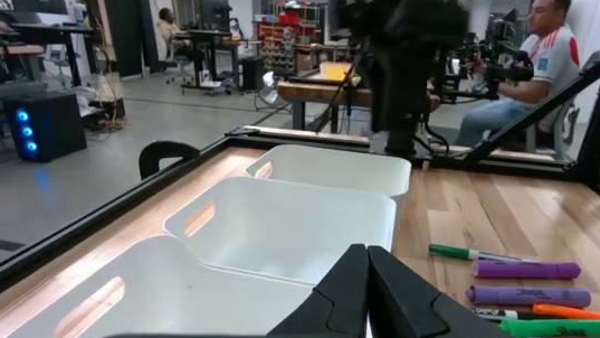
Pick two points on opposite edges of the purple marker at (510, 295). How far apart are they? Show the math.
Actual size ≈ 12.1 cm
Edge pixels: (466, 294), (590, 298)
Size in pixels = sqrt((590 - 466)^2 + (298 - 294)^2) = 124 px
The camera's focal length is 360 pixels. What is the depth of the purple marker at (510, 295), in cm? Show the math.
Depth = focal length * actual size / size in pixels = 360 * 12.1 / 124 = 35.1 cm
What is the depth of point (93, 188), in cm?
239.6
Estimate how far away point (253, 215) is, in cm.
42.6
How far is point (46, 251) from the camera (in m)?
0.376
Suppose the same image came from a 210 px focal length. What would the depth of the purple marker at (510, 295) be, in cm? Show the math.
Depth = focal length * actual size / size in pixels = 210 * 12.1 / 124 = 20.5 cm
